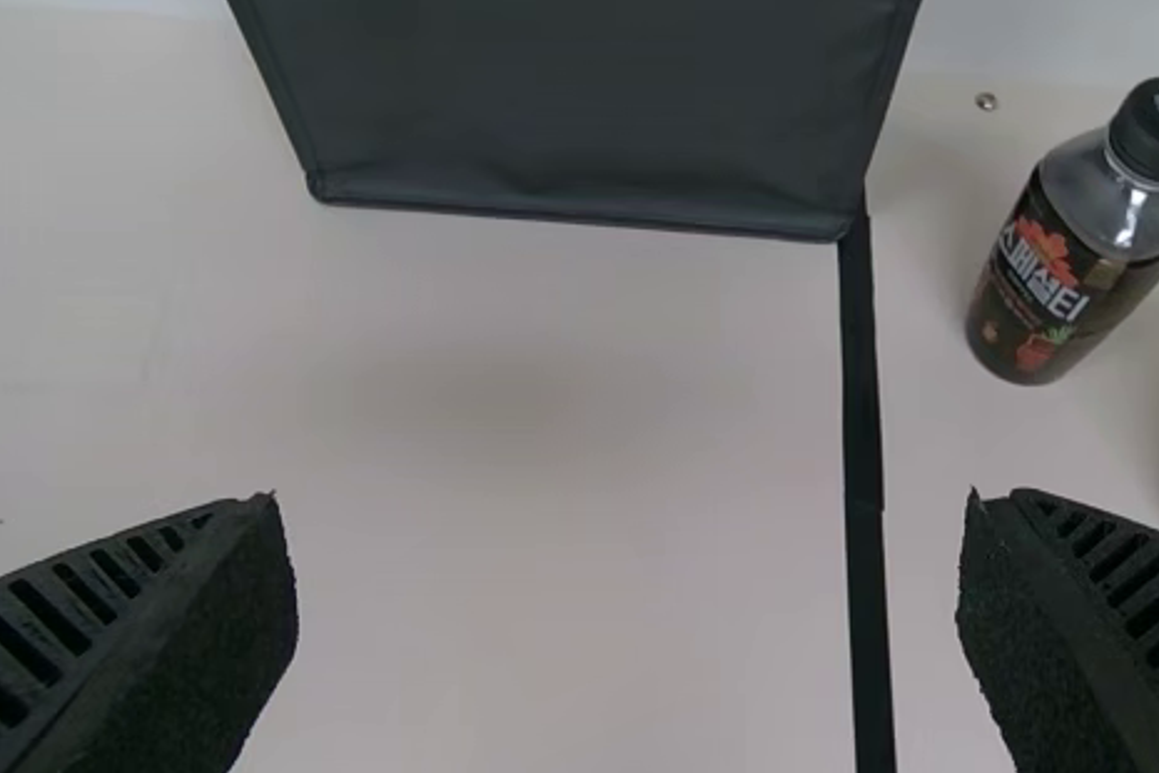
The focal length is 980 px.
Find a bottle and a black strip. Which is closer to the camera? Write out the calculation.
Bottle: pixel (1112, 208), depth ≈ 40.2 cm
Black strip: pixel (858, 347), depth ≈ 51.5 cm
Compare the depths: 40.2 < 51.5
Closer to the camera: bottle
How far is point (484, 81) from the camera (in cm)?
45.1
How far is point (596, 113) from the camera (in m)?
0.47
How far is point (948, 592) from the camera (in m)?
0.46
